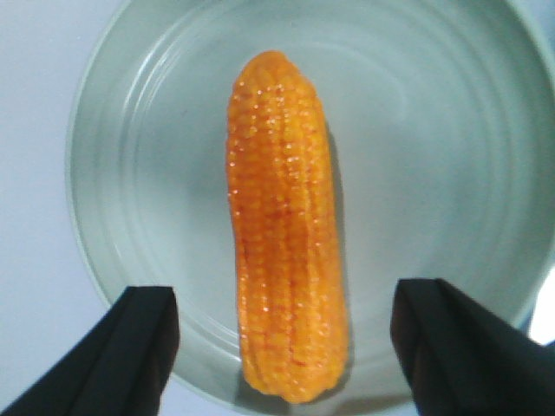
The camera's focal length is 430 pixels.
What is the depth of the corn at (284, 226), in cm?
16.0
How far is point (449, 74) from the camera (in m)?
0.163
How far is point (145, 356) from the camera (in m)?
0.083
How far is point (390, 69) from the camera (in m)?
0.170
